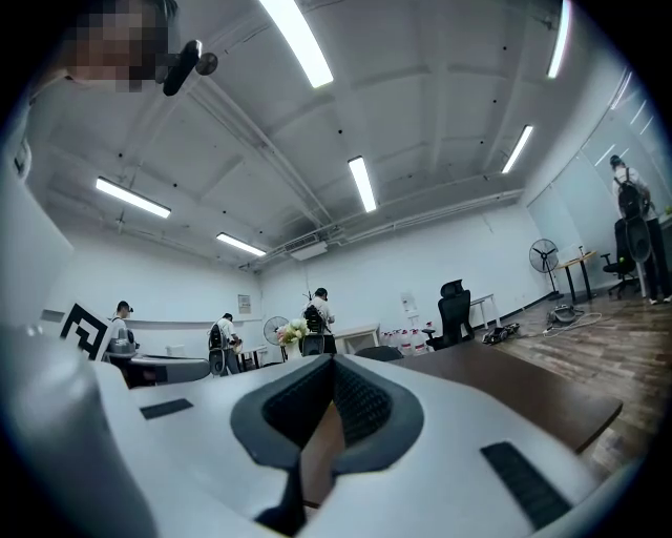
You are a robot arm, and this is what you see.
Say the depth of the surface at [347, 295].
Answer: The camera is 368.0 centimetres from the surface at [347, 295].
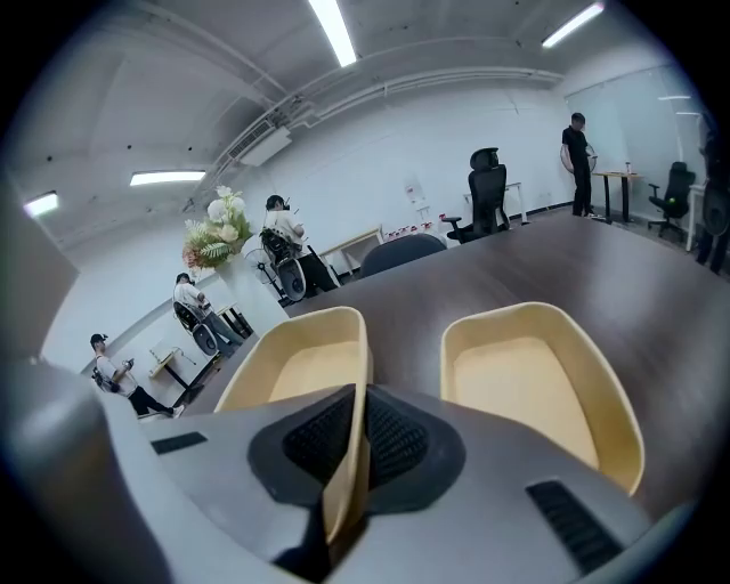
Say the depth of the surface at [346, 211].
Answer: The camera is 279.7 centimetres from the surface at [346, 211].
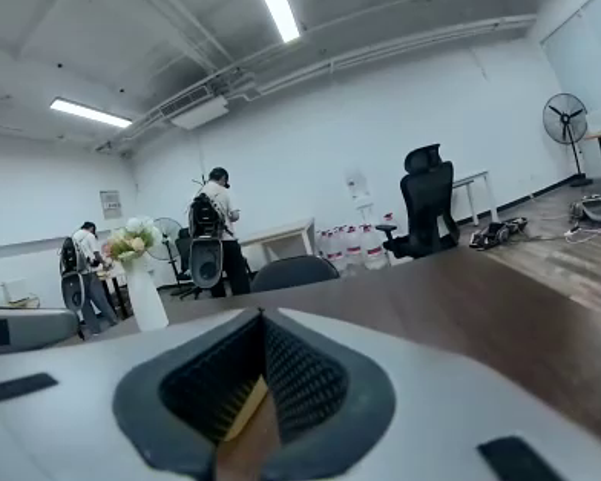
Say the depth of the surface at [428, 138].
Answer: The camera is 283.0 centimetres from the surface at [428, 138].
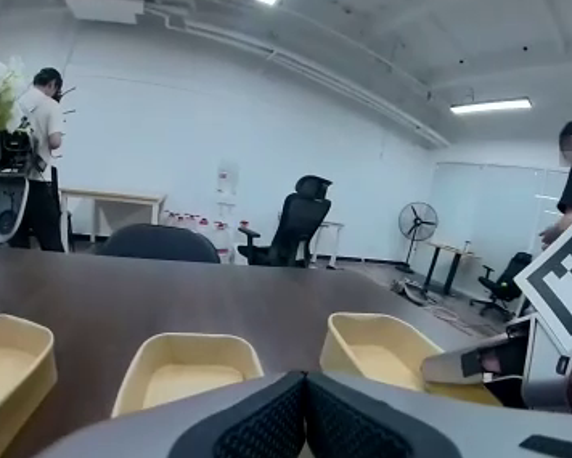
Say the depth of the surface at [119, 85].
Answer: The camera is 241.6 centimetres from the surface at [119, 85].
